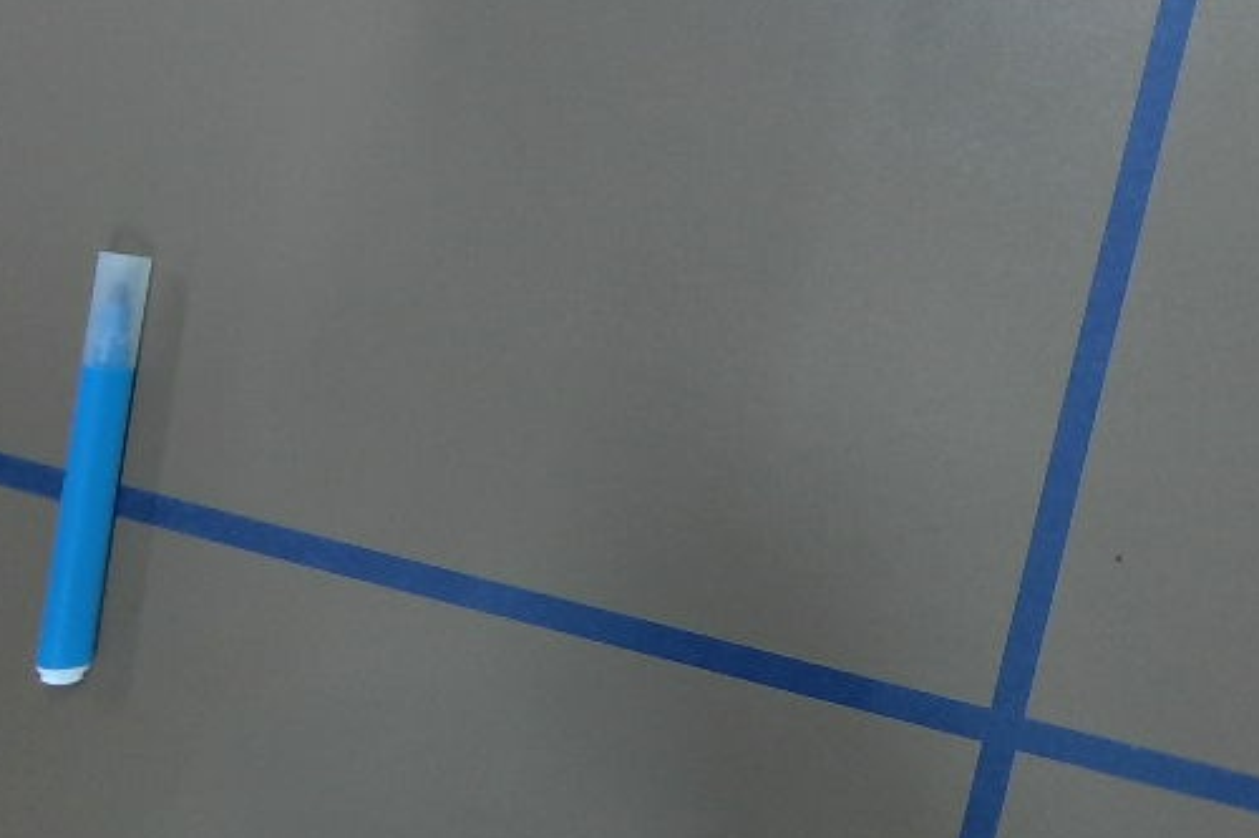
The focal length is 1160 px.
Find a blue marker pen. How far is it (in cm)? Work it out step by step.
Pixel: (66, 645)
Endpoints: (61, 682), (126, 254)
Size in the image = sqrt((126 - 61)^2 + (682 - 254)^2) = 433 px
Actual size: about 13.1 cm
Depth = focal length * actual size / size in the image = 1160 * 13.1 / 433 = 35.1 cm
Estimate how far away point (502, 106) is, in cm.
36.0
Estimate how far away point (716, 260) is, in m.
0.353
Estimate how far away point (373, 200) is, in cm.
36.2
